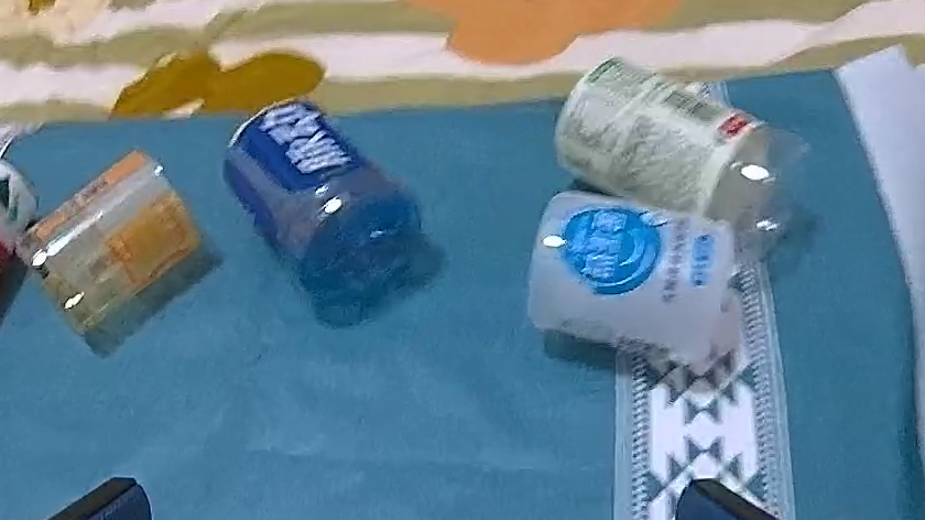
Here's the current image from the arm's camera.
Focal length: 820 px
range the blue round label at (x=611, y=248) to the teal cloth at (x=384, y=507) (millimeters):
133
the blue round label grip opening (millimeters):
38
